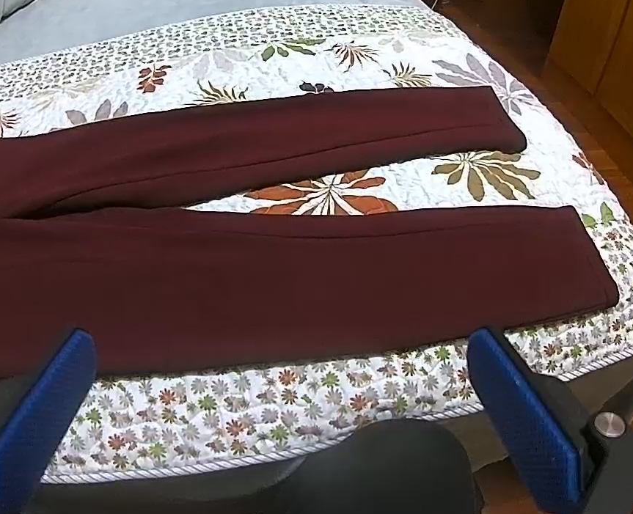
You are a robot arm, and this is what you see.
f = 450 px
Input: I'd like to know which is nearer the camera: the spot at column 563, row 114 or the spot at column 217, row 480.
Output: The spot at column 217, row 480.
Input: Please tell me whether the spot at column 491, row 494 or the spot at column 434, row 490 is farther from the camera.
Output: The spot at column 491, row 494.
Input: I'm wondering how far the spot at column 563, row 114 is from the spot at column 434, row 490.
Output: About 166.5 centimeters.
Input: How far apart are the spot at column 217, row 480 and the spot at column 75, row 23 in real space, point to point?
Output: About 97.0 centimeters.
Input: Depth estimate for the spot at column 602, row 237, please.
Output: About 45.1 centimeters.
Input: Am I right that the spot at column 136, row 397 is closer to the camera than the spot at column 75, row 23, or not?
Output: Yes.
